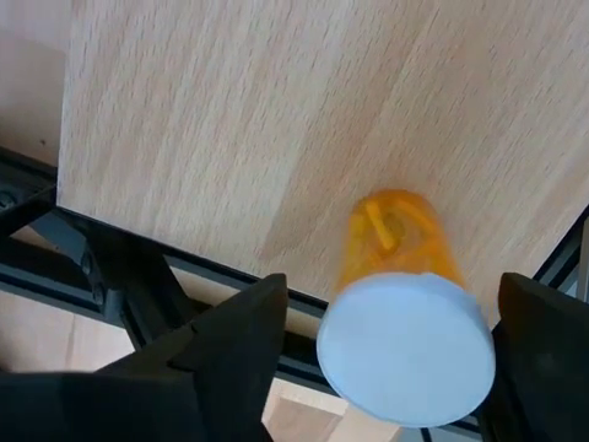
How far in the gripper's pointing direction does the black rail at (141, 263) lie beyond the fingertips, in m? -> I'd say 0.06m.
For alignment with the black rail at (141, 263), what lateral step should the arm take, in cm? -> Estimate: 10cm left.
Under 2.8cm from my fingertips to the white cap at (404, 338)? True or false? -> True.
